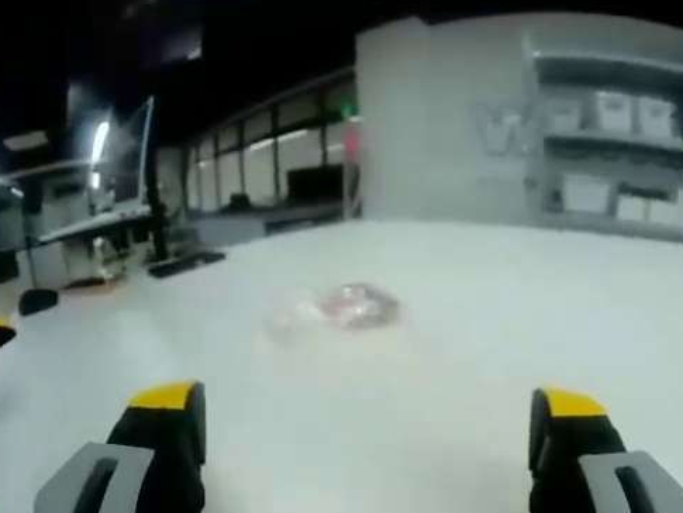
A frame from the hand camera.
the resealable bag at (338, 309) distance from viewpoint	0.34 meters
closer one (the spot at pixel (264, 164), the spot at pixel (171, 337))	The spot at pixel (171, 337)
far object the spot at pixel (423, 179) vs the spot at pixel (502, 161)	The spot at pixel (423, 179)
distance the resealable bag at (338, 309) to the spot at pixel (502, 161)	2.59 meters
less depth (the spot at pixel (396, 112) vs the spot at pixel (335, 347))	The spot at pixel (335, 347)
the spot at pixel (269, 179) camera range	4.15 meters
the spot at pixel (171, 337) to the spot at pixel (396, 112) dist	3.03 meters
